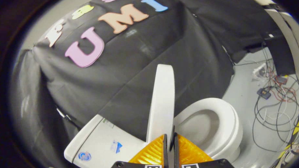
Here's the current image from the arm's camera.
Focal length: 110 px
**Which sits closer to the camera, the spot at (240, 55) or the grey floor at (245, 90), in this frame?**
the grey floor at (245, 90)

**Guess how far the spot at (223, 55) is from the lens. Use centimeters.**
92.5 centimeters

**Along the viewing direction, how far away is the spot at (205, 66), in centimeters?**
85.5 centimeters

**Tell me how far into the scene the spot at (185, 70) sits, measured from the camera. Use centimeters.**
80.6 centimeters

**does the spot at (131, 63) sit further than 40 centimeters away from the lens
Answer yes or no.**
yes

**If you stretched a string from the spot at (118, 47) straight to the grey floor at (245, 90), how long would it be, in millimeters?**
1035 millimeters

